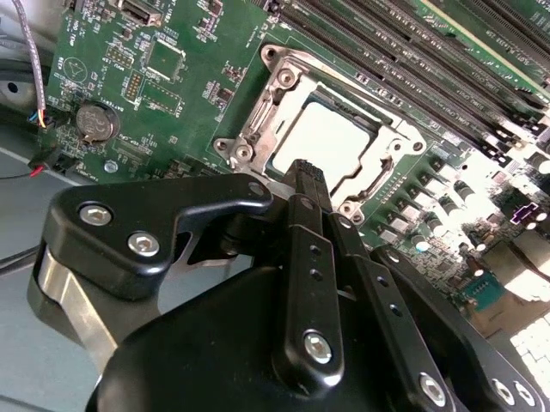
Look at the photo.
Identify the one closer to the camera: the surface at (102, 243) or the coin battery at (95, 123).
The surface at (102, 243) is in front.
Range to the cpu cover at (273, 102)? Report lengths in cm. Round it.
Roughly 18 cm.
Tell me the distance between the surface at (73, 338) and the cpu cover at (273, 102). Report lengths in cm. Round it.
It's about 14 cm.
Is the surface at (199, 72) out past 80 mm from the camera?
Yes.
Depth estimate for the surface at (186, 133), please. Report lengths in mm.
I'd say 191 mm.
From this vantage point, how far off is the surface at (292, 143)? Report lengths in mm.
The depth is 182 mm.
